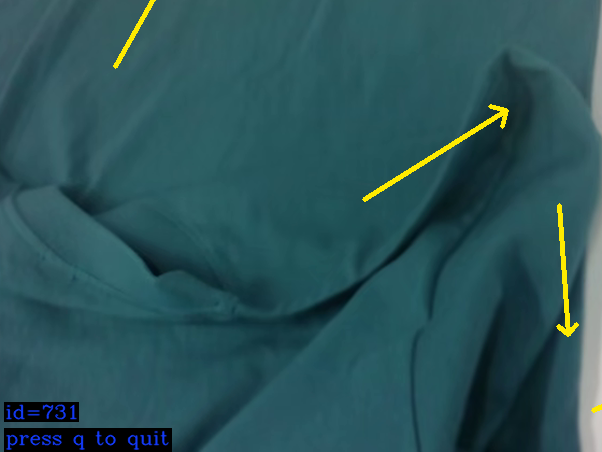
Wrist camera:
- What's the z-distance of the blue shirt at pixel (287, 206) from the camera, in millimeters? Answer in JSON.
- {"value_mm": 313}
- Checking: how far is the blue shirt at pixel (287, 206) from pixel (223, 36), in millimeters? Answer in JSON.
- {"value_mm": 142}
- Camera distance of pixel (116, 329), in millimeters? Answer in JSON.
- {"value_mm": 309}
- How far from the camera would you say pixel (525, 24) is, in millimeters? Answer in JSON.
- {"value_mm": 319}
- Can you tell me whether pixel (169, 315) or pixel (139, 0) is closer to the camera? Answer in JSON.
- {"value": "pixel (169, 315)"}
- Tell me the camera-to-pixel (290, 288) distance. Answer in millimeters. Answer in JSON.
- {"value_mm": 288}
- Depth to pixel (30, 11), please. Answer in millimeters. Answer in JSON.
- {"value_mm": 500}
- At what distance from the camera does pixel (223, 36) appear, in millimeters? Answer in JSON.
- {"value_mm": 399}
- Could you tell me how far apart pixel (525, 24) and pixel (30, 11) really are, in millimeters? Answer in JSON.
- {"value_mm": 366}
